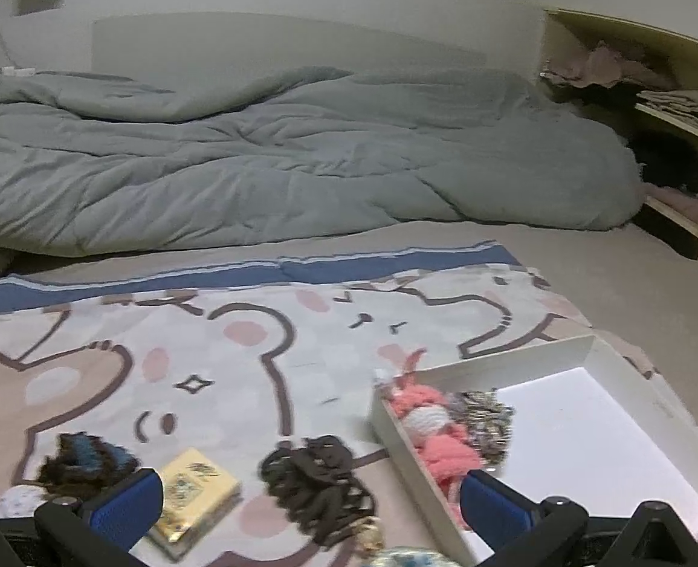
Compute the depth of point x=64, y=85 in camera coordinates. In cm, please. Approx. 76.0 centimetres.
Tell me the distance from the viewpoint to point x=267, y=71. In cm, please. Approx. 102.0 centimetres.
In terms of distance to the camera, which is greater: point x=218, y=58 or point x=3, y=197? Point x=218, y=58.
